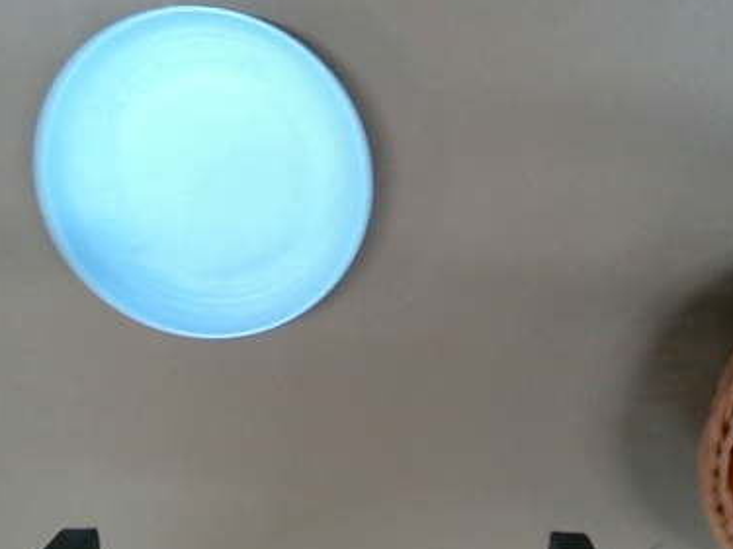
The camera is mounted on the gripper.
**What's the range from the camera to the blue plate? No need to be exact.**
470 mm.

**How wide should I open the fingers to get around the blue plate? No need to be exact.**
200 mm.

